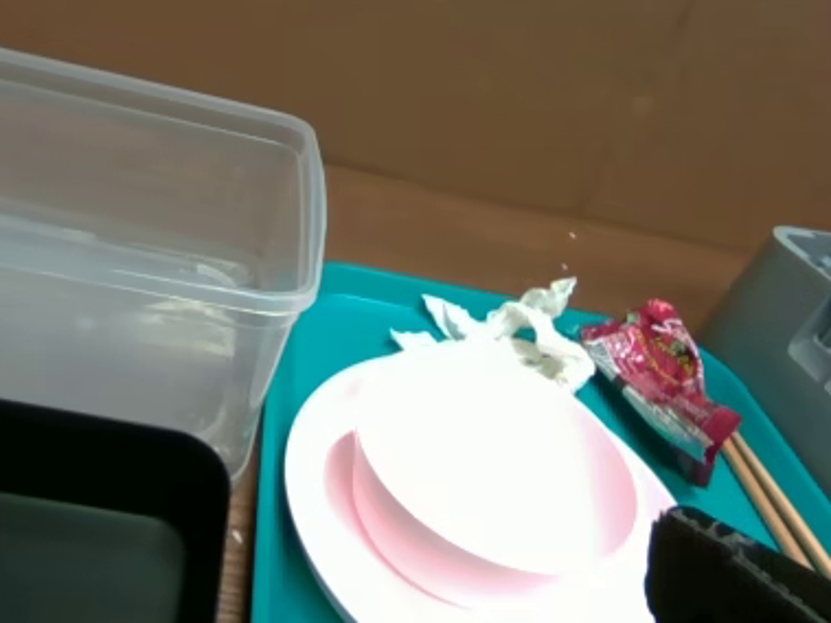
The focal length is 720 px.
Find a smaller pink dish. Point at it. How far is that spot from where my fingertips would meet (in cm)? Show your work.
Where the fingertips would meet: pixel (305, 535), depth ≈ 9.5 cm
Smaller pink dish: pixel (496, 499), depth ≈ 28.5 cm
Forward = object depth − fingertip depth = 28.5 − 9.5 = 19.0 cm
Right of the fingertips ≈ 7.5 cm
Down from the fingertips ≈ 5.3 cm
Distance = √(forward² + right² + down²) = √(19.0² + 7.5² + 5.3²) = 21.1 cm
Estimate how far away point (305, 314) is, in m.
0.42
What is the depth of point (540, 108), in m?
0.60
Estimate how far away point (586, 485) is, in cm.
29.6
